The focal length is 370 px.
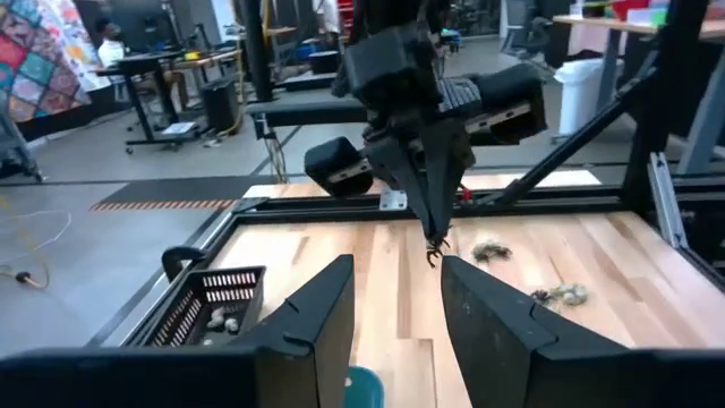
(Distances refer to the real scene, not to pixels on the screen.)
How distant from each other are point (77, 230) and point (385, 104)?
3090mm

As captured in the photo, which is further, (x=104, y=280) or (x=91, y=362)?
(x=104, y=280)

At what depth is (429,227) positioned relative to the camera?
0.251 meters

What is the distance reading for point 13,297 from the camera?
76.85 inches

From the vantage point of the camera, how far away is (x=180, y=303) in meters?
0.471

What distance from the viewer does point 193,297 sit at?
0.499 metres

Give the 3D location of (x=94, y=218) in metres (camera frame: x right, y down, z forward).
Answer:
(-2.023, 0.080, 2.709)

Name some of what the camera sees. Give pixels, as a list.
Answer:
- black spider [435,249]

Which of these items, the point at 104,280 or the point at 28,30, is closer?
the point at 104,280

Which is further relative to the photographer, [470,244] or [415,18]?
[470,244]

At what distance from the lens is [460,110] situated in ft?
0.876

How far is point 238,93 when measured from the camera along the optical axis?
14.932 feet

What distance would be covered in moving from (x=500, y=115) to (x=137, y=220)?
2.937 meters

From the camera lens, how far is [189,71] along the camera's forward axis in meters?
4.844

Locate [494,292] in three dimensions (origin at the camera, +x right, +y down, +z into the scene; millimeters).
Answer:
(28, 19, 79)

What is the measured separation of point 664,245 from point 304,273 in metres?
0.541

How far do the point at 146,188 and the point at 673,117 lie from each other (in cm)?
347.7

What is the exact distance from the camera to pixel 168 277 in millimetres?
607
